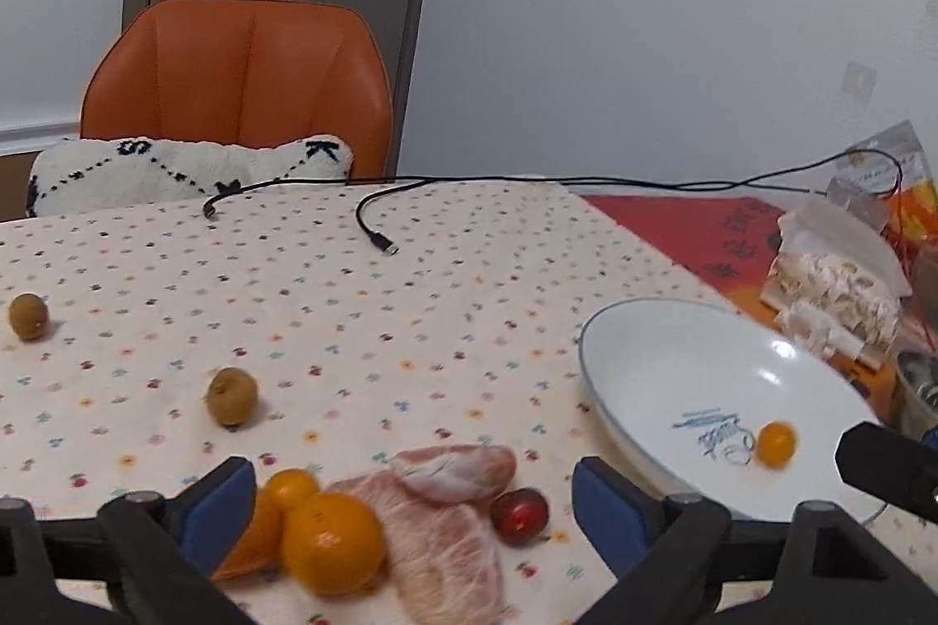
Question: In image coordinates, is the white plate at pixel [685, 382] located right or left of the steel bowl at pixel [937, 394]?
Answer: left

Question: right or left: where does the small dark red fruit at pixel [521, 512] have to go to get to the white plate at pixel [685, 382]?
Answer: right

Question: Is the small dark red fruit at pixel [521, 512] too wide relative to a 1 cm gripper opening?
Answer: Yes.

Question: which direction in depth does the white plate at pixel [685, 382] travel to get to the small dark red fruit at pixel [521, 512]: farther from the camera or closer to it?
Answer: closer

